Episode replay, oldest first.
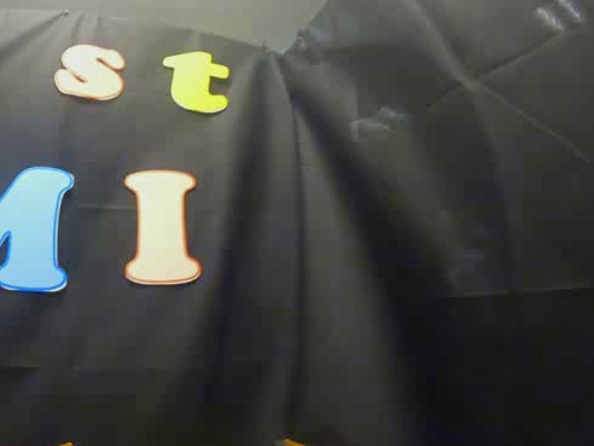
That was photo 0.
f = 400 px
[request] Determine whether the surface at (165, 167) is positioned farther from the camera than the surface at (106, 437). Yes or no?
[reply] yes
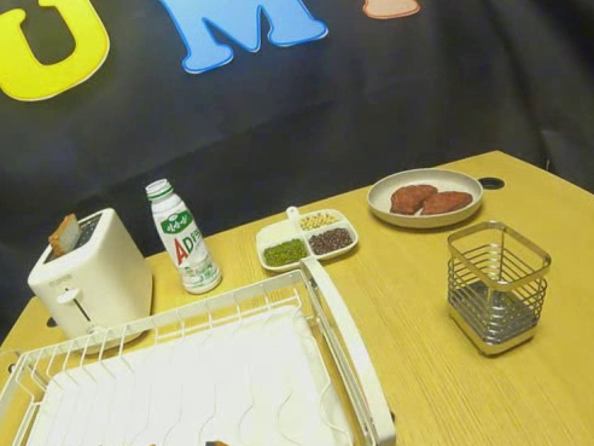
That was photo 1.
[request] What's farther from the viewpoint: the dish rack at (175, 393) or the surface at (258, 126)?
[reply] Between the dish rack at (175, 393) and the surface at (258, 126), the object deeper in the scene is the surface at (258, 126).
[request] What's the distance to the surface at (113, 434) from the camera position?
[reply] The range from the camera to the surface at (113, 434) is 0.327 metres.
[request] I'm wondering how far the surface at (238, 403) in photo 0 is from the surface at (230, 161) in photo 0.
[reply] The vector from the surface at (230, 161) in photo 0 to the surface at (238, 403) in photo 0 has a length of 0.667 metres.
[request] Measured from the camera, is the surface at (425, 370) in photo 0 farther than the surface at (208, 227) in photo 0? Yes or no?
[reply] no
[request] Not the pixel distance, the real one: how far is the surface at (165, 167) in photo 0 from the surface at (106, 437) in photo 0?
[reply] A string stretched from the surface at (165, 167) in photo 0 to the surface at (106, 437) in photo 0 would measure 0.698 metres.
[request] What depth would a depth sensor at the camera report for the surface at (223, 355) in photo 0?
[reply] The camera depth at the surface at (223, 355) in photo 0 is 0.780 metres.
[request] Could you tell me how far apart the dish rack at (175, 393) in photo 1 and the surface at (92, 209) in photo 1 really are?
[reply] The distance of the dish rack at (175, 393) in photo 1 from the surface at (92, 209) in photo 1 is about 0.581 metres.
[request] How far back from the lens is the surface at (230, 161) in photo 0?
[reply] The surface at (230, 161) in photo 0 lies at roughly 0.996 metres from the camera.
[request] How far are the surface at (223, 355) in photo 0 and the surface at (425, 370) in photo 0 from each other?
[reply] In the real scene, the surface at (223, 355) in photo 0 and the surface at (425, 370) in photo 0 are separated by 0.427 metres, point to point.
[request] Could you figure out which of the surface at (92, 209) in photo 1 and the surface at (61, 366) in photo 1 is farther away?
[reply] Between the surface at (61, 366) in photo 1 and the surface at (92, 209) in photo 1, the one that lies farther from the camera is the surface at (92, 209) in photo 1.
